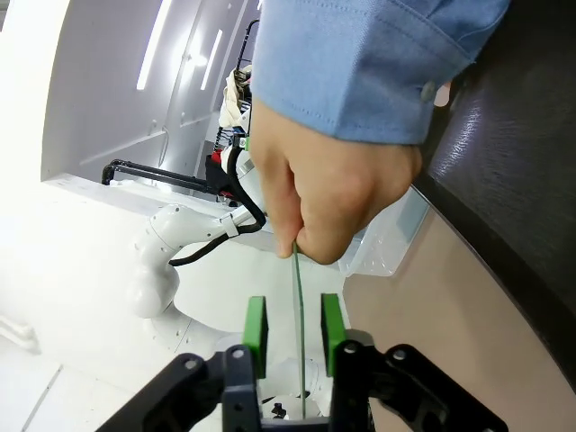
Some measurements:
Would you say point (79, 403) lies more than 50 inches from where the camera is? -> Yes.
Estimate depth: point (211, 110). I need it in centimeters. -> Approx. 613.3 centimeters.
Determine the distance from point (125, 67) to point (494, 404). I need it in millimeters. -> Approx. 3105 millimeters.
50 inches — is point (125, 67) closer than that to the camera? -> No.
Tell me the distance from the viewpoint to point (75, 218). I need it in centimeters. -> Approx. 178.6 centimeters.
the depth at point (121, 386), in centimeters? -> Approx. 247.2 centimeters.
